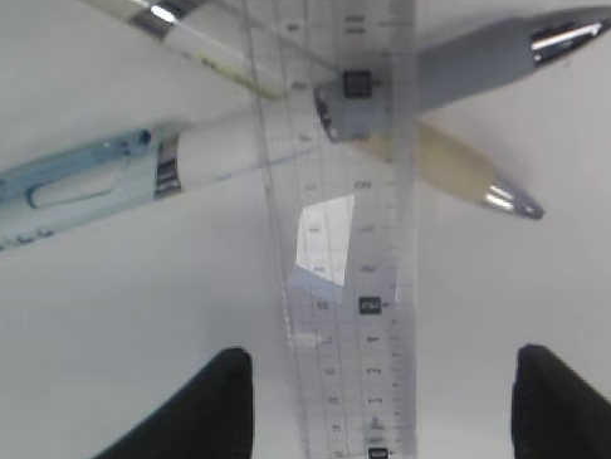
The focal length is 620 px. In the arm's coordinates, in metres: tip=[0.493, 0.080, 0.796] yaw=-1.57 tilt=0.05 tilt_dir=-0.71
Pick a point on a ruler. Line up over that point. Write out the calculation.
Ruler: pixel (337, 4)
Spot straight below the gripper: (380, 331)
Gap right in the image ≈ -0.009 m
Gap up in the image ≈ 0.070 m
Image right, in the arm's axes = (cos(yaw), sin(yaw)) = (cos(-1.57), sin(-1.57)) = (0.001, -1.000)
Image up, in the arm's axes = (-sin(yaw), cos(yaw)) = (1.000, 0.001)
Move = gap right · image right + gap up · image up = -0.009 · (0.001, -1.000) + 0.070 · (1.000, 0.001) = (0.070, 0.009) m
Goal = tip + move = (0.493, 0.080) + (0.070, 0.009) = (0.563, 0.089) m
Length of the move = √(0.070² + 0.009²) = 0.071 m
Lined up before moving (within 0.02 m)? 0.071 ≥ 0.02, so no
